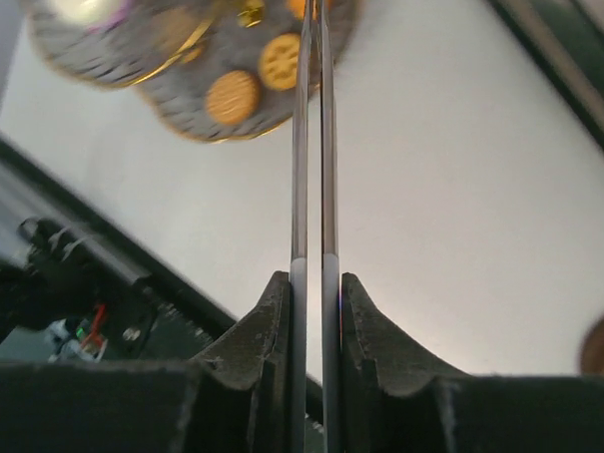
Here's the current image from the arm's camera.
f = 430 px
Depth-wise, of the spot at column 427, row 301 and the spot at column 584, row 429, the nearer is the spot at column 584, row 429.
Out of the spot at column 103, row 227 and the spot at column 490, row 221, closest to the camera is the spot at column 490, row 221.
The distance from the camera to the spot at column 421, row 128 comes out to 32 cm.
Of the spot at column 336, row 148 and the spot at column 496, row 301, the one nearer the lens is the spot at column 496, row 301.
